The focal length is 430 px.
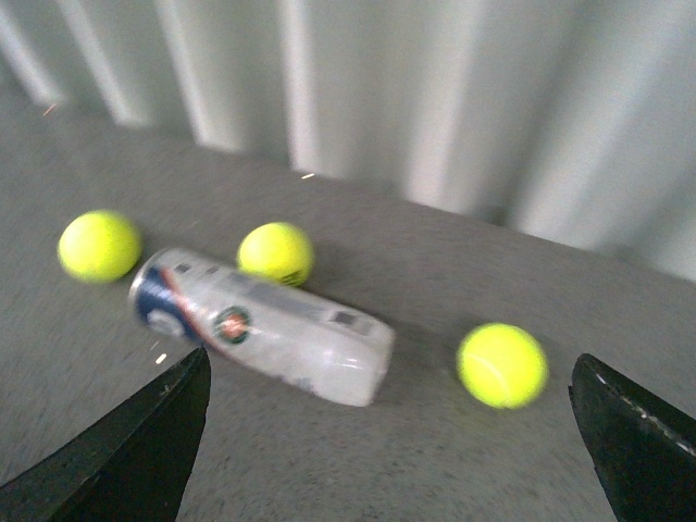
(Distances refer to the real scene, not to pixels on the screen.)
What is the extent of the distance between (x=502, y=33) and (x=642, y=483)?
0.385 m

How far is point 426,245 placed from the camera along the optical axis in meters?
0.496

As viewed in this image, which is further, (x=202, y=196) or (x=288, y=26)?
(x=202, y=196)

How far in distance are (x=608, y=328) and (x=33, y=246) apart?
2.067ft

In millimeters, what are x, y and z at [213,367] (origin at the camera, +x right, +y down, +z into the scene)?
(-123, 92, 393)

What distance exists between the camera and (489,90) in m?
0.413

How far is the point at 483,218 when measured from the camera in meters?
0.543

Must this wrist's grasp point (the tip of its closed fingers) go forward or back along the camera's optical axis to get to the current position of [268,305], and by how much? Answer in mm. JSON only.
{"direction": "forward", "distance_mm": 248}

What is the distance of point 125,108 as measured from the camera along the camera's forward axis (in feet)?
2.017

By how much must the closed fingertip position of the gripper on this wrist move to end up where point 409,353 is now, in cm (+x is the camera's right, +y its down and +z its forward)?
(4.9, 5.9, 30.2)

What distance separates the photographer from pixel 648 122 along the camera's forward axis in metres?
0.373

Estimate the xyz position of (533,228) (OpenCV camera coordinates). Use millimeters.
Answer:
(222, -45, 518)

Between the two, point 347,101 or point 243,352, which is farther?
point 347,101

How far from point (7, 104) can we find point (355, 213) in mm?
622

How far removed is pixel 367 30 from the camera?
1.396 feet

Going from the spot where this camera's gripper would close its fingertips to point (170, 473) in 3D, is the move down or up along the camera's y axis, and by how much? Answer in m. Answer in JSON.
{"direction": "down", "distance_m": 0.017}

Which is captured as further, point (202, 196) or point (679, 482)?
point (202, 196)

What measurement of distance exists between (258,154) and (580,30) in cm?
41.2

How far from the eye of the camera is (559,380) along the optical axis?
385 millimetres

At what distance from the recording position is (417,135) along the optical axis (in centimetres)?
48.9

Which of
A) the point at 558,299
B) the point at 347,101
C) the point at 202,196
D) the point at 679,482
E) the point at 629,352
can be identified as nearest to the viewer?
the point at 679,482

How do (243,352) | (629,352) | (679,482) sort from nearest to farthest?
(679,482)
(243,352)
(629,352)

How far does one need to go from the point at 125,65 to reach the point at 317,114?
0.284m

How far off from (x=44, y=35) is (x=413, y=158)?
1.756ft

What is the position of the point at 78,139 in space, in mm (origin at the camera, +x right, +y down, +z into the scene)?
(-398, -187, 633)

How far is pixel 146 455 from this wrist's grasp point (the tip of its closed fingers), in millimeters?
51

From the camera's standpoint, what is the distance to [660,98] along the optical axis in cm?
35.4
